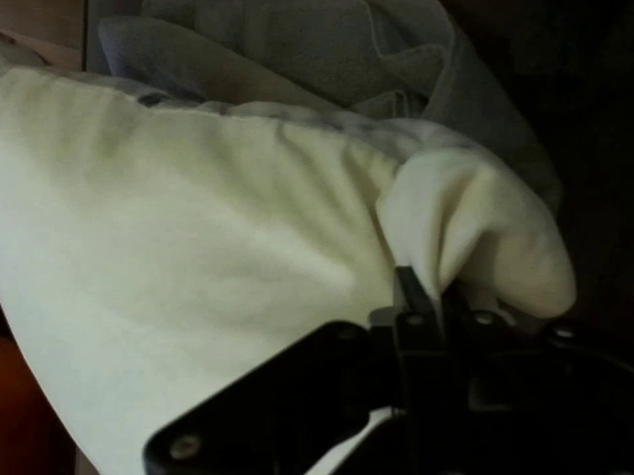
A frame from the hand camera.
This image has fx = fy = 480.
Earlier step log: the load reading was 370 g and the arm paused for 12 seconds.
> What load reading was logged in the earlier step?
370 g
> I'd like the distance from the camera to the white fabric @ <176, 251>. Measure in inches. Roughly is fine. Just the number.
8
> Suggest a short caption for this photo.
Gripper pinching pale cloth
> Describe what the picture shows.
A black robotic gripper holds a bunched-up part of a pale, cream-coloured cloth item, with greyish fabric behind it in dim light.
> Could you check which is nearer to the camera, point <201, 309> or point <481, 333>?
point <481, 333>
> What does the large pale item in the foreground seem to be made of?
It seems to be made of soft woven fabric.
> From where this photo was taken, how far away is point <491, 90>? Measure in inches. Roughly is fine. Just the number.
13
